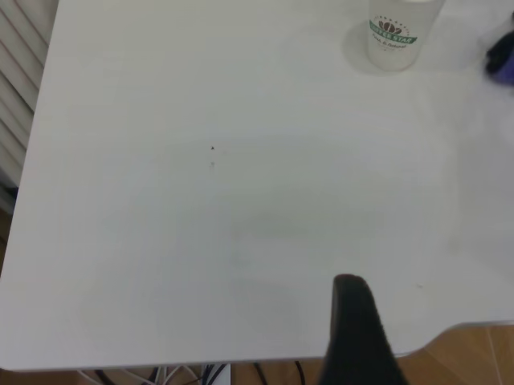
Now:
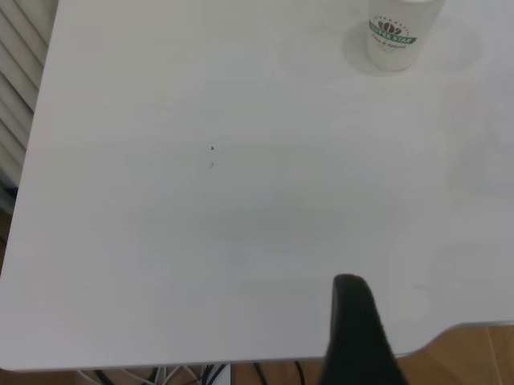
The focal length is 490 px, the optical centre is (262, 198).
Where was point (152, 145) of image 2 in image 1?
[153, 145]
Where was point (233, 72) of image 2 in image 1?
[233, 72]
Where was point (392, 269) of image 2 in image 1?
[392, 269]
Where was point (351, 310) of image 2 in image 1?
on the gripper
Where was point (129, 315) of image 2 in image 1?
[129, 315]
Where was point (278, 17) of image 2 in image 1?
[278, 16]
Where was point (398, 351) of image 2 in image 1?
[398, 351]
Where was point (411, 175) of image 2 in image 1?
[412, 174]
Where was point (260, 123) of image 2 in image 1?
[260, 122]
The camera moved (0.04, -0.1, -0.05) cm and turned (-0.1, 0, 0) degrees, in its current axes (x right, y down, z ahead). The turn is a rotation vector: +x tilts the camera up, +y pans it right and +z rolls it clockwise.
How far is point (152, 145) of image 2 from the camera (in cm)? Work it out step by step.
Match in image 1: (153, 145)
Lens distortion: small
Corrected for the turn = (153, 145) rotated by (0.1, 0, 0) degrees = (153, 144)
Disparity in x = 153 - 152 = 1 px, too small to triangulate
Estimated depth: about 56.9 cm
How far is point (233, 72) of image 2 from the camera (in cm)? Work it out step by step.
Match in image 1: (233, 72)
Lens distortion: small
Corrected for the turn = (233, 72) rotated by (0.1, 0, 0) degrees = (233, 71)
Disparity in y = 71 - 72 = -1 px, too small to triangulate
Estimated depth: about 60.7 cm
